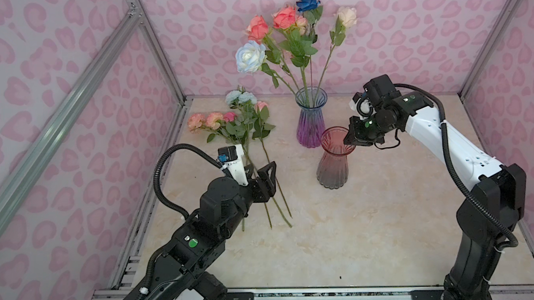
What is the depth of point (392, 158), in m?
1.039
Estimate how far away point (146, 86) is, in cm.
104.5
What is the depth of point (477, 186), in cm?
47.2
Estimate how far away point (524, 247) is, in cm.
85.5
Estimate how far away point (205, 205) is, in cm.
52.0
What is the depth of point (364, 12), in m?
0.995
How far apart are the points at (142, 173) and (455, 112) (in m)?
1.181
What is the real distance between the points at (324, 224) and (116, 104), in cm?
71.8
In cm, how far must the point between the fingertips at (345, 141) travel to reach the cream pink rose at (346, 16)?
36.6
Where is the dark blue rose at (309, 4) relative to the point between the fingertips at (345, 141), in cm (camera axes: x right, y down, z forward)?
-10.1, -40.1, 1.9
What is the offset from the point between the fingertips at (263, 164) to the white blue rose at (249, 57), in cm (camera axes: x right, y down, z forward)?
-2.6, -26.1, -3.9
